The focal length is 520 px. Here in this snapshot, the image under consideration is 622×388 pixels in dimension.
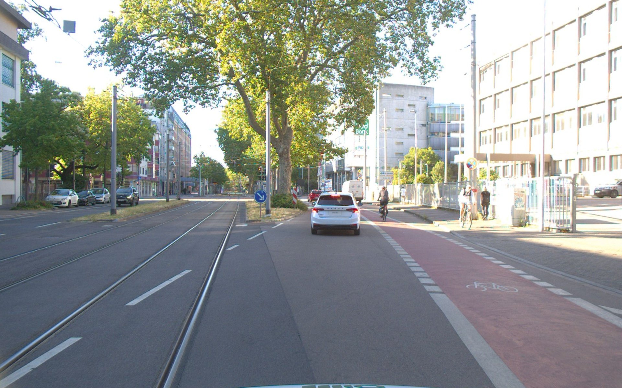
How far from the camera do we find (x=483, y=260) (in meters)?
12.0

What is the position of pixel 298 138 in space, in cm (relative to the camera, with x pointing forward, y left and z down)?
(4619, 151, -438)

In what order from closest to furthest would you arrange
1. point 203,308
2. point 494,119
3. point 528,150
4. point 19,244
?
point 203,308 → point 19,244 → point 528,150 → point 494,119

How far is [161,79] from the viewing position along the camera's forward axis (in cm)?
3447

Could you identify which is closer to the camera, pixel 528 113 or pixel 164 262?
pixel 164 262

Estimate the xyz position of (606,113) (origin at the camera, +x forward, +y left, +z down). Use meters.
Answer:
(51.95, -28.88, -7.37)

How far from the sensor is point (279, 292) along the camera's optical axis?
25.8ft

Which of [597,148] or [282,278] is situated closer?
[282,278]

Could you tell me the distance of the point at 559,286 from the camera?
868 centimetres

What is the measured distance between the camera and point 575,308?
7093 mm

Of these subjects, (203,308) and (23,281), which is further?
(23,281)

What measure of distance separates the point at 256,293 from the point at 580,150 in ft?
185

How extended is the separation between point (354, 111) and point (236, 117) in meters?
26.9

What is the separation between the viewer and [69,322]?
19.9 ft

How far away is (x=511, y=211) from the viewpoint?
22.3 m

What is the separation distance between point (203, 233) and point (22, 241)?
5615mm

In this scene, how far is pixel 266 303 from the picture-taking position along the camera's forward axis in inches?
280

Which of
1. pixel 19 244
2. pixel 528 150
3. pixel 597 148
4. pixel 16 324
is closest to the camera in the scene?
pixel 16 324

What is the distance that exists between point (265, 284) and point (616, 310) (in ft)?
16.6

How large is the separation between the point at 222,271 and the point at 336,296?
309 cm

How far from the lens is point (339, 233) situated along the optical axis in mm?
18456

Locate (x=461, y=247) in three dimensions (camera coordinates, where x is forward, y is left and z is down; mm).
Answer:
(14426, -4018, 1501)

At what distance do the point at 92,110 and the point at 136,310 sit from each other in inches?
2361
